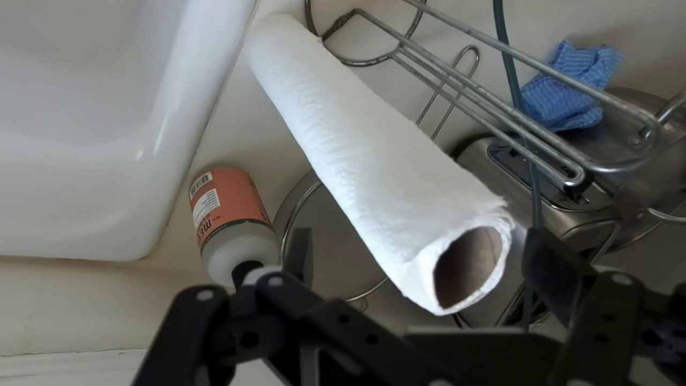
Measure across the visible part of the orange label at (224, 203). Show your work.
Actual size: about 6.1 cm
Opposite edges: (193, 215), (257, 191)
Size in the image = sqrt((257 - 193)^2 + (215 - 191)^2) = 68 px
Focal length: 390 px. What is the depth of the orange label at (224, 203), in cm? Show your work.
Distance from the camera = focal length * actual size / size in the image = 390 * 6.1 / 68 = 35.0 cm
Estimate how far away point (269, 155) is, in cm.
41.6
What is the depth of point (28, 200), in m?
0.336
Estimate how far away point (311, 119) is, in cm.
23.4
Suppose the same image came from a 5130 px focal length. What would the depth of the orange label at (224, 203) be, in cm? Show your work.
Distance from the camera = focal length * actual size / size in the image = 5130 * 6.1 / 68 = 460.2 cm
